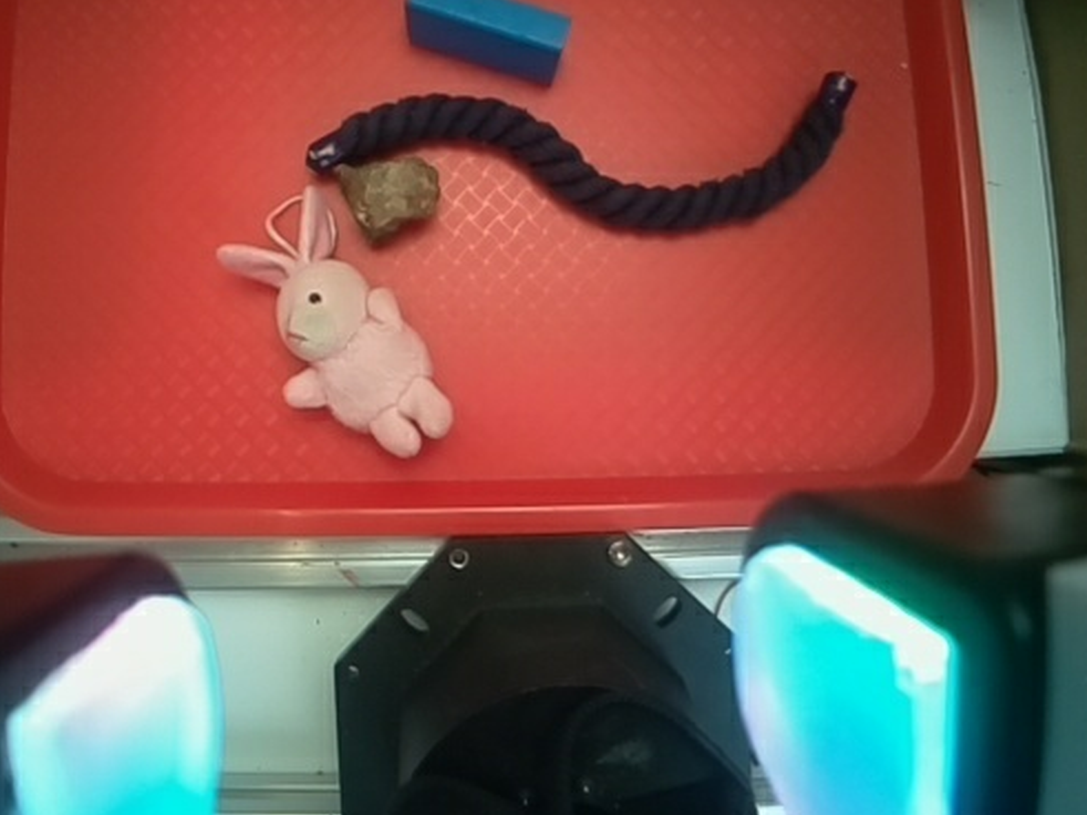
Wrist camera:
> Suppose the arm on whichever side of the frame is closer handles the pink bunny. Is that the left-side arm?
Yes
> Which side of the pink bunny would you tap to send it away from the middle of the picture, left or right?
Right
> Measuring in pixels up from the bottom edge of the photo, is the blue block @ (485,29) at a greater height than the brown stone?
Yes
